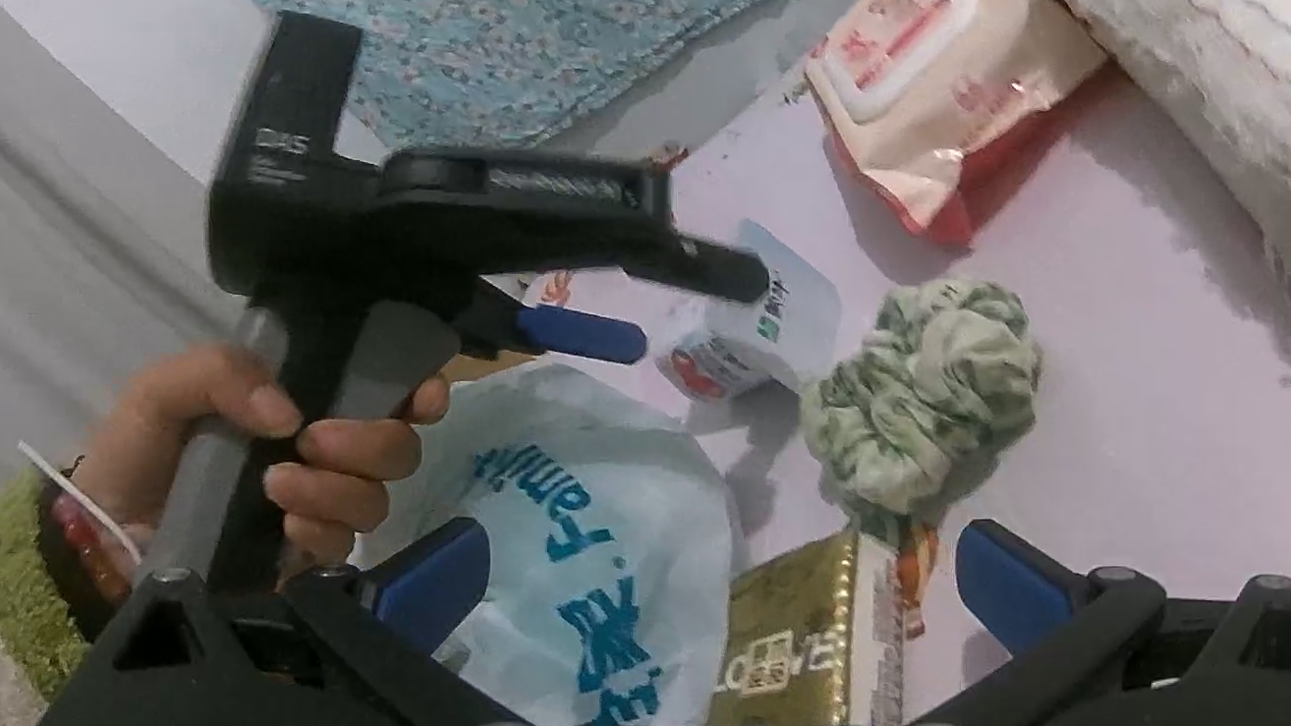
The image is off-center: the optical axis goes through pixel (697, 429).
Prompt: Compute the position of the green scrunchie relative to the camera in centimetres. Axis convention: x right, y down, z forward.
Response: 5.8, 0.7, 20.7

